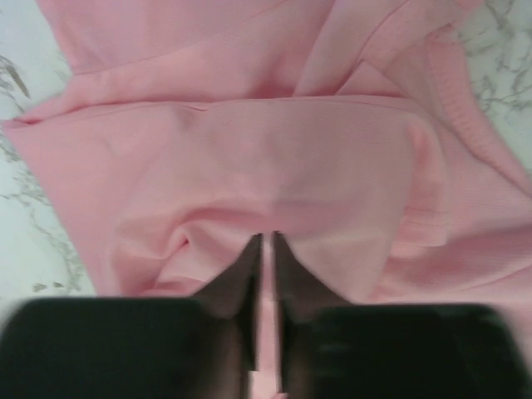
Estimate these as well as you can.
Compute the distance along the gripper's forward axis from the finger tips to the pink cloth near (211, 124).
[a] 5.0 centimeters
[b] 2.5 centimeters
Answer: a
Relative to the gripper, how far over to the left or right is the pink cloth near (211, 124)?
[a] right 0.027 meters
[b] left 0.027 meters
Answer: b
